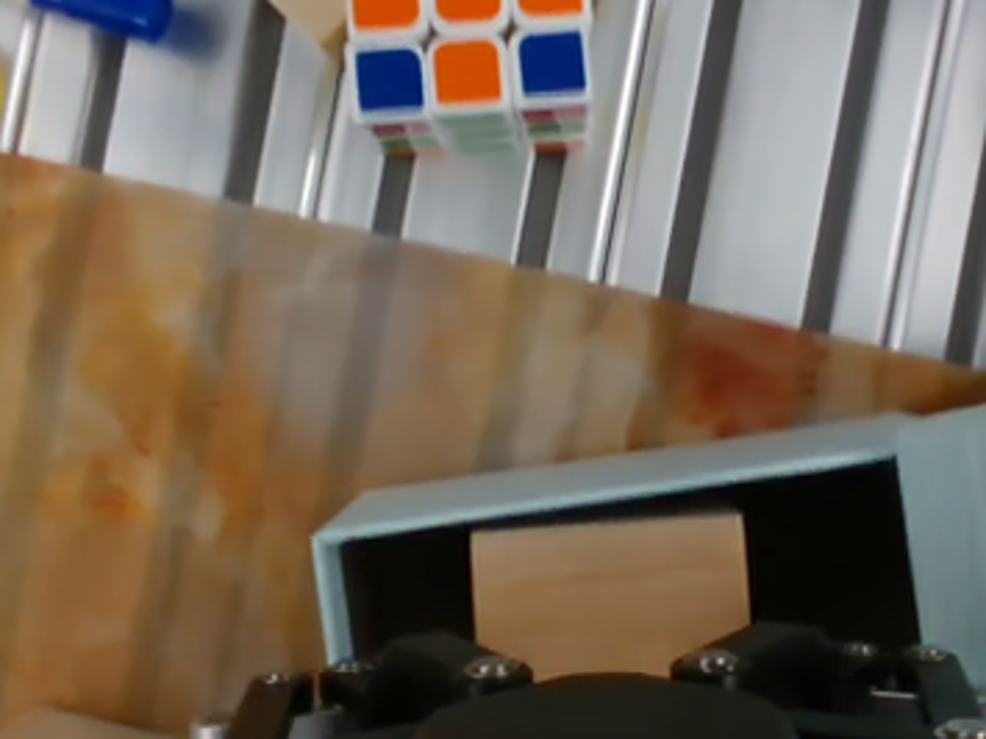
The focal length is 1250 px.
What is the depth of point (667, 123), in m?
0.340
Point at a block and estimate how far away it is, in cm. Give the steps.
Pixel: (604, 595)
Endpoints: (476, 608), (745, 588)
Apparent size = √((745 − 476)² + (608 − 588)²) = 270 px
Actual size ≈ 5.9 cm
Depth = focal length × actual size ÷ apparent size = 1250 × 5.9 ÷ 270 = 27.3 cm
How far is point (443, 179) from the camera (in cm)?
33.7
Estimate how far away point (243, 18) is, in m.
0.334
